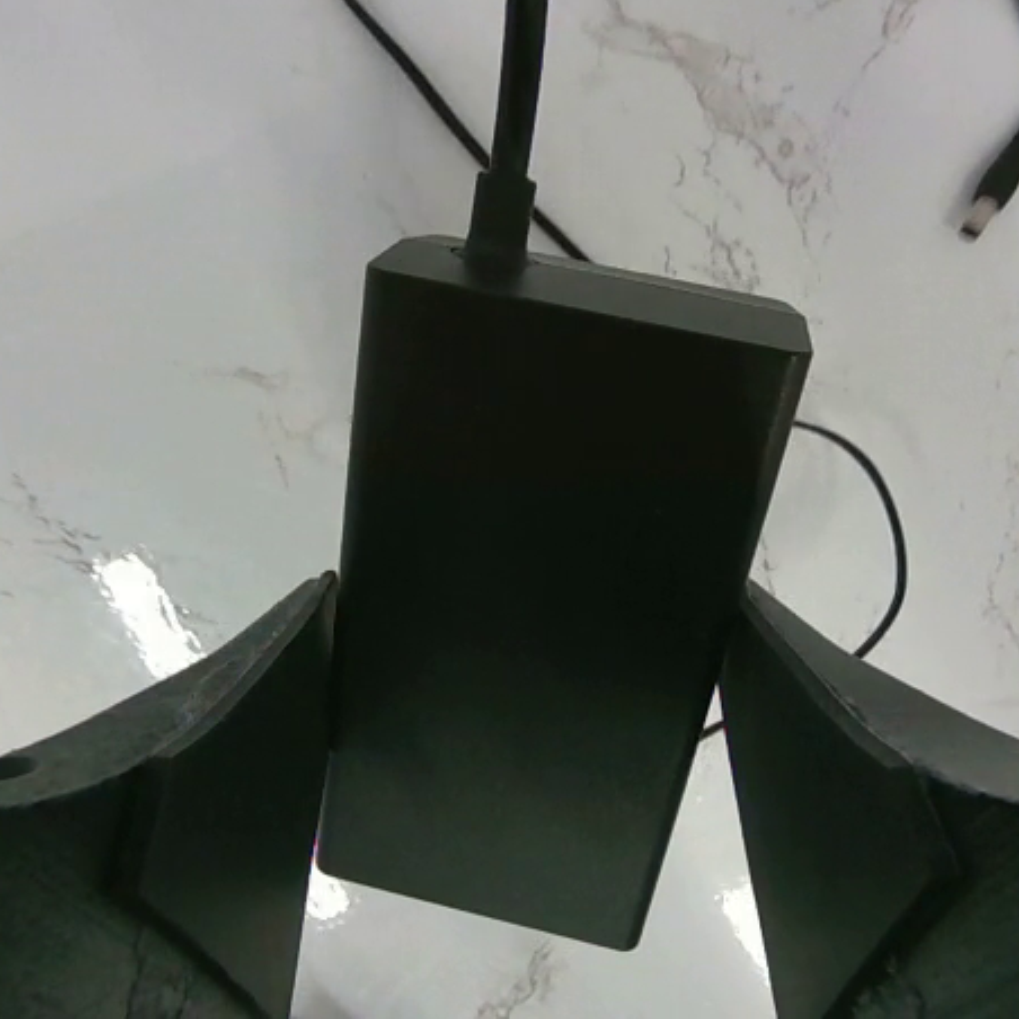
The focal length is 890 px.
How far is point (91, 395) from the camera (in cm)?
20.3
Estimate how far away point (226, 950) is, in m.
0.090
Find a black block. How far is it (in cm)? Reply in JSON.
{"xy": [571, 427], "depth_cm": 11.8}
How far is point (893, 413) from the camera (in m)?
0.238
